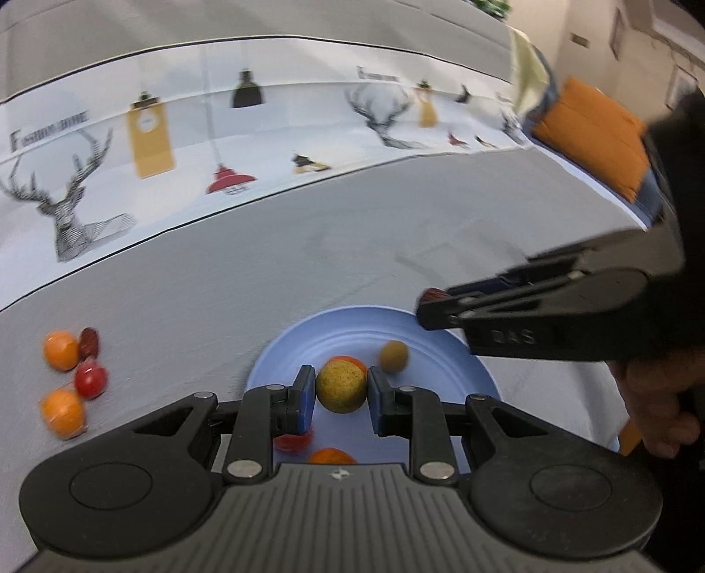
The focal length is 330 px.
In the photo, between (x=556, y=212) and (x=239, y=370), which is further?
(x=556, y=212)

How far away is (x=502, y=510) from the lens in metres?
0.044

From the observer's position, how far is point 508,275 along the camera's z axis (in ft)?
0.616

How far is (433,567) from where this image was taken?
3.5cm

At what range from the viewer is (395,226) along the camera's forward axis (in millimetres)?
428

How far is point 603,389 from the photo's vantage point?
0.274 metres

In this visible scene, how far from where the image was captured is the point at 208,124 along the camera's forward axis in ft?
1.403

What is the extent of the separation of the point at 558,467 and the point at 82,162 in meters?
0.542

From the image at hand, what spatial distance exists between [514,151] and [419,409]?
1.028 metres

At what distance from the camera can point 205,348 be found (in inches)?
10.33

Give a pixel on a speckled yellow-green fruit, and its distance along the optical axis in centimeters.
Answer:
(341, 384), 14.0 centimeters

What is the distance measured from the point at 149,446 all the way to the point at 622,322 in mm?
137

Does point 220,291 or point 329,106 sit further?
point 329,106

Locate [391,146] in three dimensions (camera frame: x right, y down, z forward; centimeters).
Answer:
(9.8, -30.8, 63.2)

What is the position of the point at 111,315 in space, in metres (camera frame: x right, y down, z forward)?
(-0.229, 0.021, 0.264)

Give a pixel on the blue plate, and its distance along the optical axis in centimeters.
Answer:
[440,348], 27.8 centimeters

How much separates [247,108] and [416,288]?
1.283ft

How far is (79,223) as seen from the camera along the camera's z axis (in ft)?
1.091

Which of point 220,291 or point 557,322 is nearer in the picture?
point 557,322
